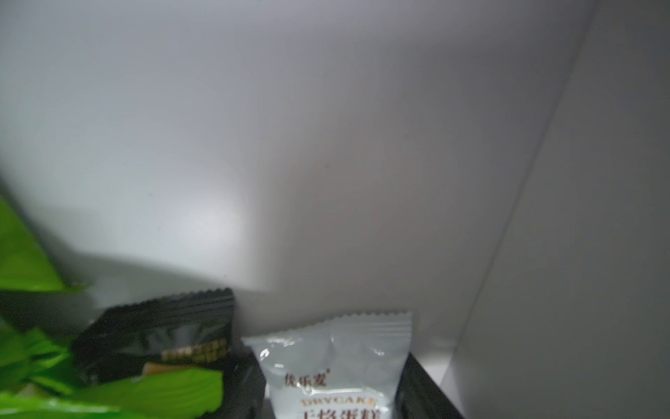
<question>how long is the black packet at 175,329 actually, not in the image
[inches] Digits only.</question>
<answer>2.0</answer>
